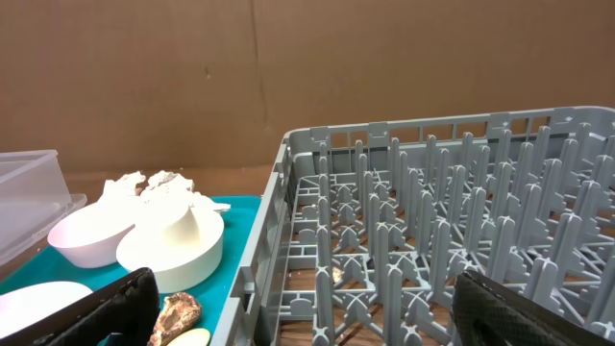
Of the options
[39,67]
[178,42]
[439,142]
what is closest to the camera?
[439,142]

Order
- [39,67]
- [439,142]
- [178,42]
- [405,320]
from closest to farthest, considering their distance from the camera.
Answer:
[405,320]
[439,142]
[178,42]
[39,67]

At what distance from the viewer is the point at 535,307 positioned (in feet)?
0.224

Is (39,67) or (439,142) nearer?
(439,142)

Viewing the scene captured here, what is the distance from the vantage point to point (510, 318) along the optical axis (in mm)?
70

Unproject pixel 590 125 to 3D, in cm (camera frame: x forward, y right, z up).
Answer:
(42.0, 38.9, 6.3)

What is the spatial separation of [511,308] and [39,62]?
0.830 meters

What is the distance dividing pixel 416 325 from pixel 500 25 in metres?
0.484

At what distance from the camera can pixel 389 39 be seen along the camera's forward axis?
1.710 feet

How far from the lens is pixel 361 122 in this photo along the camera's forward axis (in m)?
0.590

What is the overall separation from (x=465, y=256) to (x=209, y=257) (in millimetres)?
281

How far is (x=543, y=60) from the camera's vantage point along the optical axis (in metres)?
0.510

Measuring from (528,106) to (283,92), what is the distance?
43.6 centimetres

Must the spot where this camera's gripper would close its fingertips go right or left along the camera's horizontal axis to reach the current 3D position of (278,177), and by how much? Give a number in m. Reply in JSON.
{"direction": "left", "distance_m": 0.031}

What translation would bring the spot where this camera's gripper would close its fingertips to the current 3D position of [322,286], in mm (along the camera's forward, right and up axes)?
(136, 13, -50)

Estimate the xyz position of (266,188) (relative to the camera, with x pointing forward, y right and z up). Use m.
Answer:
(0.338, -0.041, -0.019)

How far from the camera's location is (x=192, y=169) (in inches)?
26.74

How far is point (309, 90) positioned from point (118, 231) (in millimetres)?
378

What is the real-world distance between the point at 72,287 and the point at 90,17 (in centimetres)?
48.1

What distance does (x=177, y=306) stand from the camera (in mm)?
301

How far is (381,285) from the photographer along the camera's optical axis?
0.295 meters

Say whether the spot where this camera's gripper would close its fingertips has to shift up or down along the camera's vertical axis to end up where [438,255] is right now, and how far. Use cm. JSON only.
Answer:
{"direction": "down", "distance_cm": 3.9}

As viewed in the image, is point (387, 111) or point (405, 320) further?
point (387, 111)

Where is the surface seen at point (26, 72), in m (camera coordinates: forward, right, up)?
(0.629, -0.566, 0.202)

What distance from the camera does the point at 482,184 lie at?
0.408 metres

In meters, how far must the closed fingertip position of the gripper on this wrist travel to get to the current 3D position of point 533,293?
0.219

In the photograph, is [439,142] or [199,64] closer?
[439,142]
